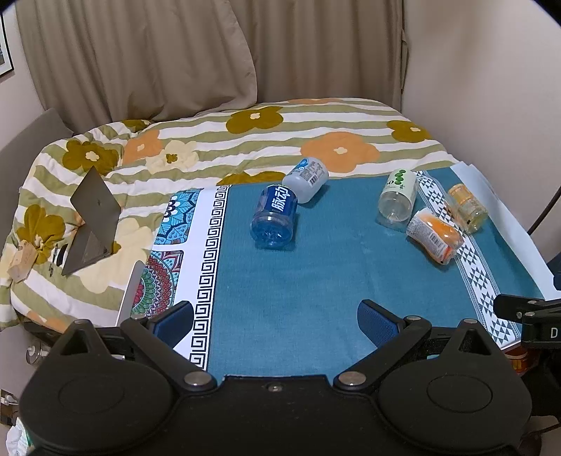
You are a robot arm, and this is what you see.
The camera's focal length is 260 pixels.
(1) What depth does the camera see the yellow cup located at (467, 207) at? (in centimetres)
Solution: Approximately 36.9 cm.
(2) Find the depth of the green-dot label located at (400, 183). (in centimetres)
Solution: Approximately 40.0 cm.
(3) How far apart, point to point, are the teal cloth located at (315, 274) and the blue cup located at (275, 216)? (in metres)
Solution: Approximately 0.101 m.
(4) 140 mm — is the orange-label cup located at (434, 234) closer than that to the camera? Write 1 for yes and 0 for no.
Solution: 0
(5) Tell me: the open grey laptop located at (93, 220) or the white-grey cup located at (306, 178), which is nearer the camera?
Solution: The white-grey cup.
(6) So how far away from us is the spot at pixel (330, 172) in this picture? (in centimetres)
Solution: Approximately 84.0 cm.
